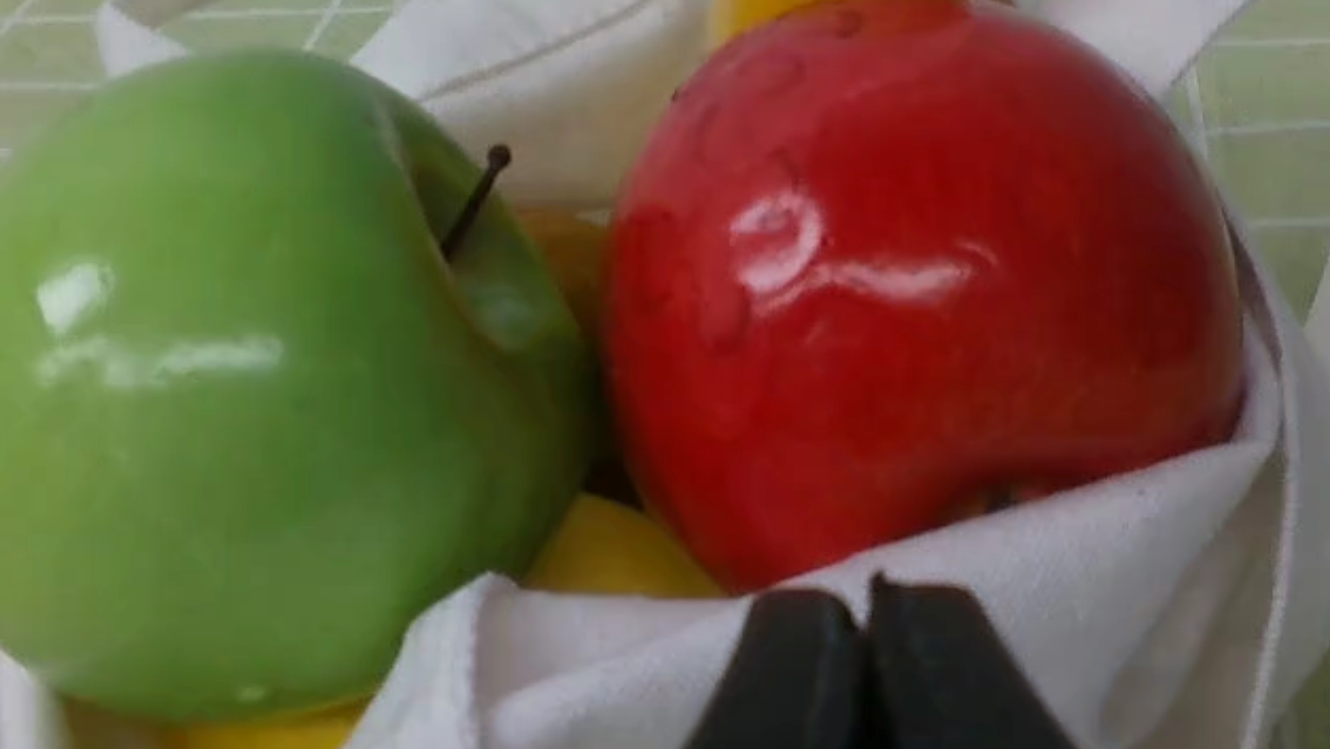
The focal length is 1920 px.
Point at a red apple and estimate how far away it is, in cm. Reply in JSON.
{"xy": [923, 287], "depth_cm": 20.6}
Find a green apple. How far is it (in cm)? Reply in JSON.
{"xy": [255, 414], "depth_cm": 20.9}
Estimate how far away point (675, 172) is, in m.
0.224
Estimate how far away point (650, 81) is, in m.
0.326
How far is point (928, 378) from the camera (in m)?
0.208
